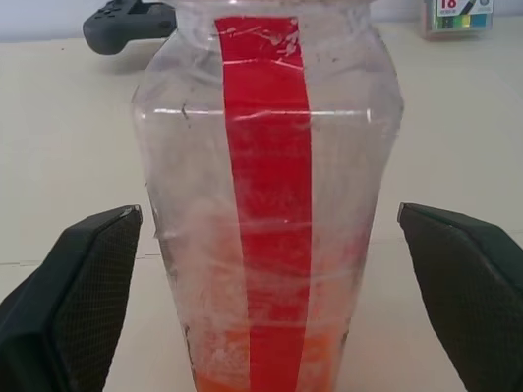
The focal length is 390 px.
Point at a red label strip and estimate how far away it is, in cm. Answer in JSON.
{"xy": [266, 110], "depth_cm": 6.9}
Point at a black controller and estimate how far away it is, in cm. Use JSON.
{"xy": [127, 19], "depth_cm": 34.8}
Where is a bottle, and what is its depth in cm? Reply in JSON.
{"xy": [252, 221], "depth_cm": 6.7}
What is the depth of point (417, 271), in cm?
9.2
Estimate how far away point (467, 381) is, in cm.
7.2
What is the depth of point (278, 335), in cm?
8.2
